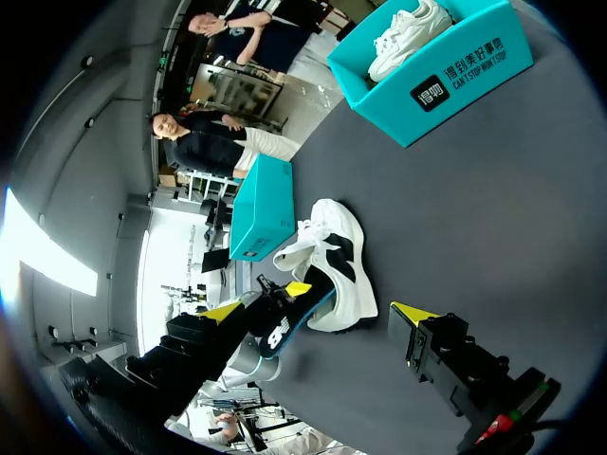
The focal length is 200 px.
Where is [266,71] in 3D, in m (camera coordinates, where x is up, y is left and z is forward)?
(4.330, 1.401, 3.894)

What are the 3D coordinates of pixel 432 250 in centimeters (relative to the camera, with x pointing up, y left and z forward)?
(-2.7, -17.4, 27.0)

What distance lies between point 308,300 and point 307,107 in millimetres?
3144

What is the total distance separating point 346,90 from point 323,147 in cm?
30.4

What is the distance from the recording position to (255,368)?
14.62 inches

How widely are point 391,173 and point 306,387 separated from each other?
60.8 cm

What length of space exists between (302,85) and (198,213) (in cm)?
373.1

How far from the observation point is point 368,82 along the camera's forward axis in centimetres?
42.3

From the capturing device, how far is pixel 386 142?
0.37m

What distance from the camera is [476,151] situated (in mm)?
213

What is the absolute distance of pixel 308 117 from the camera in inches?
100.71

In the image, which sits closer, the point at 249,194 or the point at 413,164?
the point at 413,164

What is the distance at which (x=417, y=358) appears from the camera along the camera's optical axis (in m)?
0.06

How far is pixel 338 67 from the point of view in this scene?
346 mm

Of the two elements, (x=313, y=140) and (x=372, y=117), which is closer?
(x=372, y=117)

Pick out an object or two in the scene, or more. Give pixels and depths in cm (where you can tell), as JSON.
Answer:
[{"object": "shoe", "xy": [347, 255], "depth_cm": 36.5}, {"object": "insole", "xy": [285, 327]}]

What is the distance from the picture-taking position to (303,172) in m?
0.65

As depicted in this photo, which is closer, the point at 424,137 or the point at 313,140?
the point at 424,137
